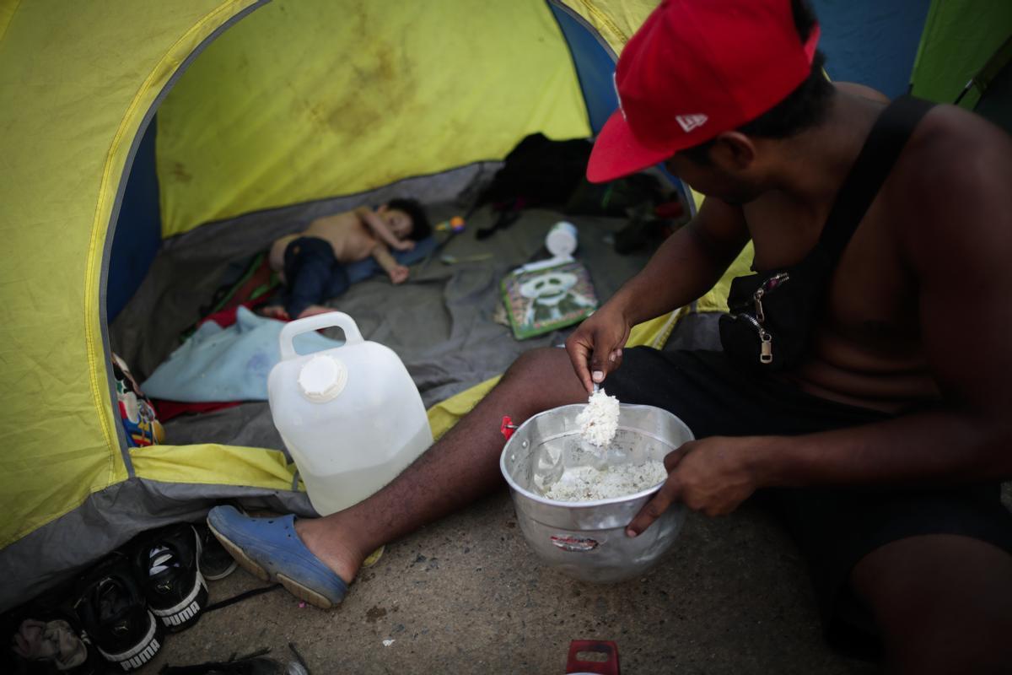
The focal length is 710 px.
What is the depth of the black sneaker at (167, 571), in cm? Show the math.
Opposite edges: (162, 527), (185, 629)
True size across the line of sight ≈ 24.2 cm
Size in the image = √((185 − 162)² + (629 − 527)²) = 105 px
Distance = focal length × true size ÷ size in the image = 710 × 24.2 ÷ 105 = 163.6 cm
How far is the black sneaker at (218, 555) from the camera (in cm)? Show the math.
Opposite edges: (196, 524), (223, 579)
True size across the line of sight ≈ 15.2 cm
Size in the image = √((223 − 196)² + (579 − 524)²) = 61 px
Distance = focal length × true size ÷ size in the image = 710 × 15.2 ÷ 61 = 176.9 cm
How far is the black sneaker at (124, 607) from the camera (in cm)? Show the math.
Opposite edges: (91, 570), (142, 666)
True size across the line of sight ≈ 24.2 cm
Size in the image = √((142 − 91)² + (666 − 570)²) = 109 px
Distance = focal length × true size ÷ size in the image = 710 × 24.2 ÷ 109 = 157.6 cm
